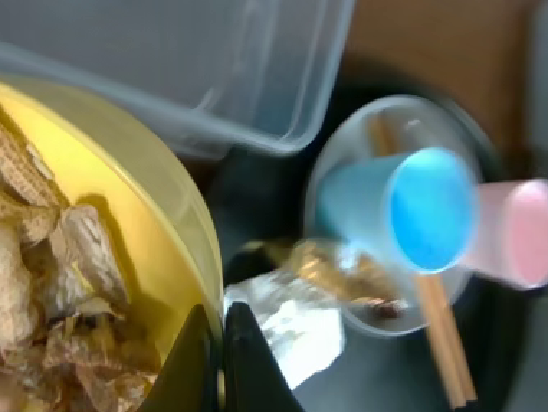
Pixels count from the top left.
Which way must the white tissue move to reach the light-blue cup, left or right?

right

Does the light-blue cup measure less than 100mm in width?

yes

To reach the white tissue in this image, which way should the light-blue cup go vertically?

down

